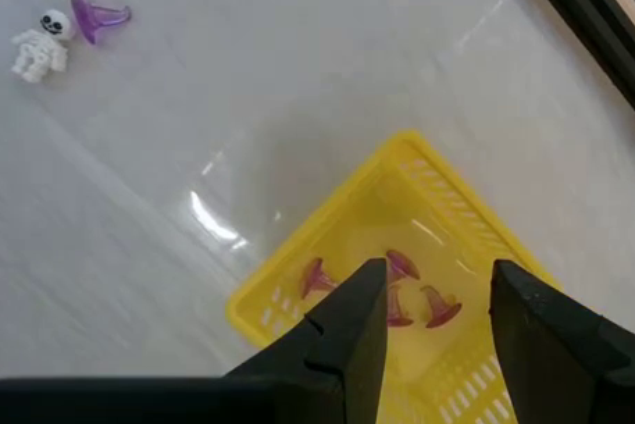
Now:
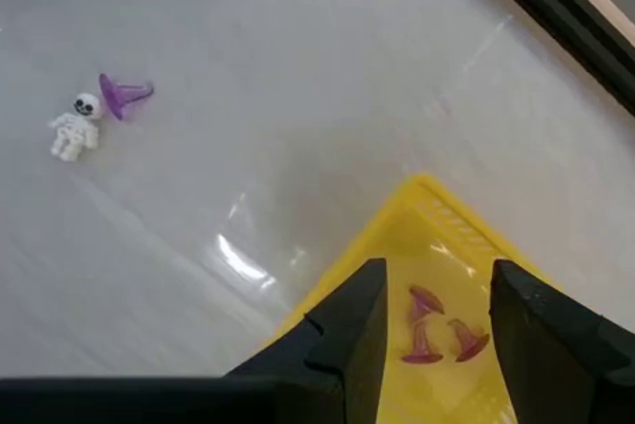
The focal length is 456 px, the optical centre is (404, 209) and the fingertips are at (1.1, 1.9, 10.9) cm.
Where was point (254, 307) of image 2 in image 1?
[225, 269]
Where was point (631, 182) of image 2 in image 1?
[616, 165]
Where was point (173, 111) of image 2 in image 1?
[151, 42]
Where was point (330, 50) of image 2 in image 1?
out of view
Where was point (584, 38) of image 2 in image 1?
[591, 15]
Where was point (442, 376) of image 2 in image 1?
[410, 340]
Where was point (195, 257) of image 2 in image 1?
[166, 213]
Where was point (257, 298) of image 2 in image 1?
[228, 259]
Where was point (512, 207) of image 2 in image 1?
[497, 178]
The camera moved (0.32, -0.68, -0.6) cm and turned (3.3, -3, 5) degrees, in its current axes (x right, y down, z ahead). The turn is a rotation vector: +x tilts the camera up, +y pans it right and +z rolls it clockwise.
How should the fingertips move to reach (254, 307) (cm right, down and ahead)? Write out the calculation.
In image 1: (225, 269)
Lens distortion: small
Corrected for the turn = (225, 269) rotated by (-3.3, 3, -5) degrees = (257, 309)
Shift in x = 257 - 254 = 3 px, too small to triangulate
Depth ≈ 24.9 cm
Right of the camera = (x - centre x) * depth / focal length = (254 - 404) * 24.9 / 456 = -8.2 cm
Down from the camera = (y - centre y) * depth / focal length = (307 - 209) * 24.9 / 456 = 5.4 cm
From the fingertips = (right, down, depth) - fingertips = (-8.2, 5.4, 24.9) - (1.1, 1.9, 10.9) = (-9.3, 3.5, 14.0) cm
Between the fingers? no
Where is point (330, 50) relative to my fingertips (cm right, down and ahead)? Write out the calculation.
In image 1: out of view, so can't triangulate
Depth ≈ 24.7 cm
Right of the camera = (x - centre x) * depth / focal length = (330 - 404) * 24.7 / 456 = -4.0 cm
Down from the camera = (y - centre y) * depth / focal length = (50 - 209) * 24.7 / 456 = -8.6 cm
From the fingertips = (right, down, depth) - fingertips = (-4.0, -8.6, 24.7) - (1.1, 1.9, 10.9) = (-5.1, -10.5, 13.8) cm
Between the fingers? no
